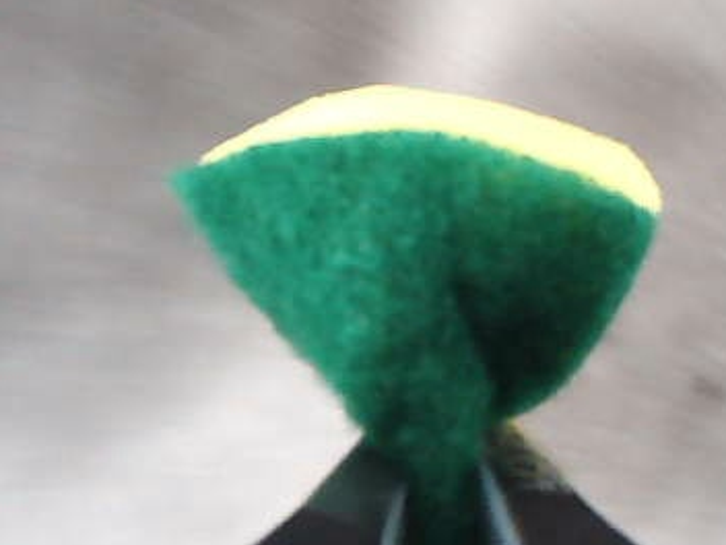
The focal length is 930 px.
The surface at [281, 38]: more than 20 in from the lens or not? no
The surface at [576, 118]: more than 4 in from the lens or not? yes
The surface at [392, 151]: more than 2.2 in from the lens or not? yes
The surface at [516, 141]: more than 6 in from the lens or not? no
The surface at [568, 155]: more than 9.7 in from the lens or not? no
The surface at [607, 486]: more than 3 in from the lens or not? yes
